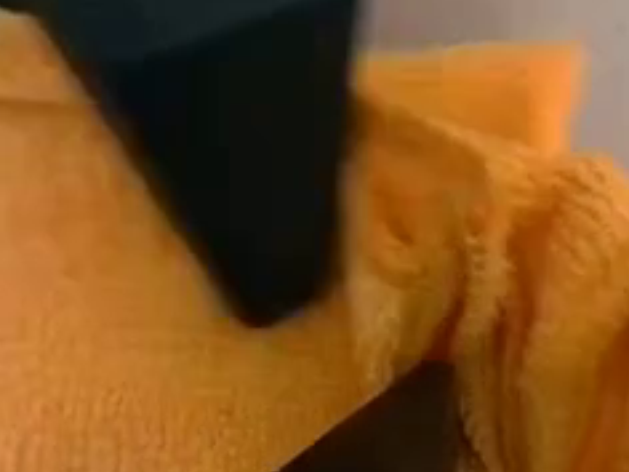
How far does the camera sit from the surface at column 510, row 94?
4.6 in.

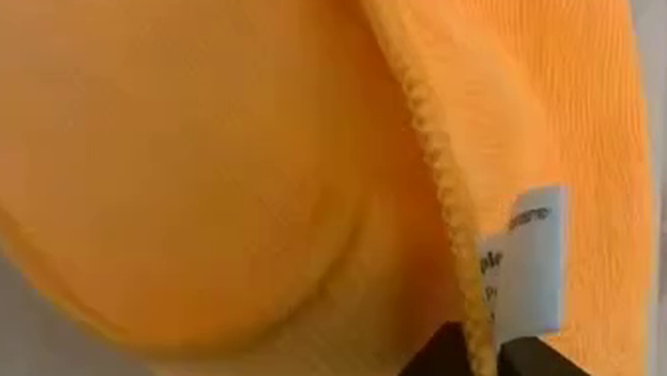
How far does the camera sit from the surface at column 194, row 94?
5.2 in.

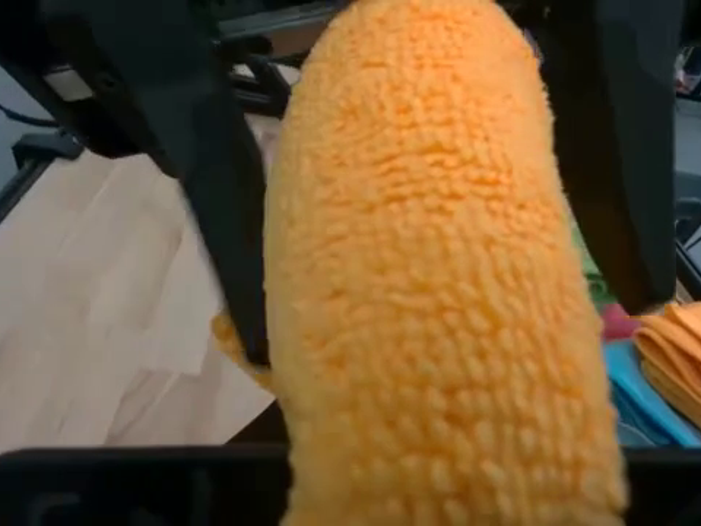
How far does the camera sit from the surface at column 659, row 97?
3.5 in.

